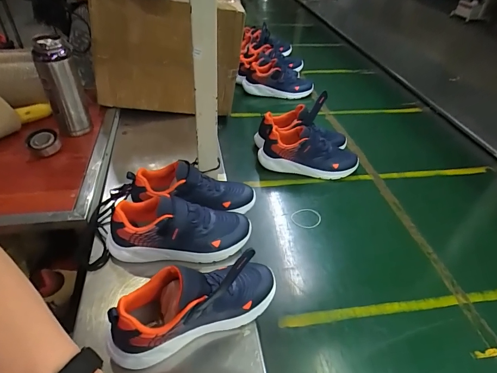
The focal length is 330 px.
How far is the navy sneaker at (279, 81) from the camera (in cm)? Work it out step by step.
Opposite edges: (236, 76), (313, 84)
Physical size across the line of sight ≈ 26.7 cm
Size in pixels = √((313 − 236)² + (84 − 76)²) = 77 px
Depth = focal length × physical size ÷ size in pixels = 330 × 26.7 ÷ 77 = 114.4 cm
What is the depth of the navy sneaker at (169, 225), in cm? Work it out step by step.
Opposite edges: (107, 230), (251, 229)
Physical size across the line of sight ≈ 25.1 cm
Size in pixels = √((251 − 107)² + (230 − 229)²) = 144 px
Depth = focal length × physical size ÷ size in pixels = 330 × 25.1 ÷ 144 = 57.5 cm
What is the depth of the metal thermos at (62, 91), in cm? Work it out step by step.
Opposite edges: (44, 34), (80, 135)
Physical size across the line of sight ≈ 25.2 cm
Size in pixels = √((80 − 44)² + (135 − 34)²) = 107 px
Depth = focal length × physical size ÷ size in pixels = 330 × 25.2 ÷ 107 = 77.7 cm
